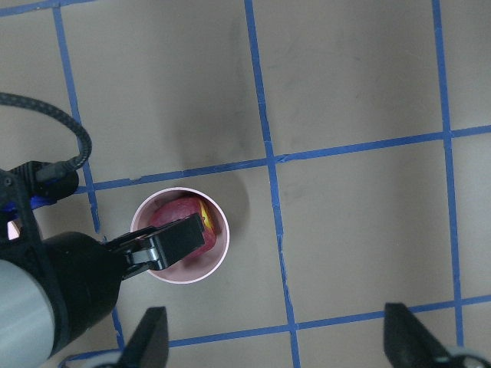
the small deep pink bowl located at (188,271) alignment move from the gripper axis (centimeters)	8.8 left / 8.0 down
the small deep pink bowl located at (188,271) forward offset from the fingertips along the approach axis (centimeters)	27.8
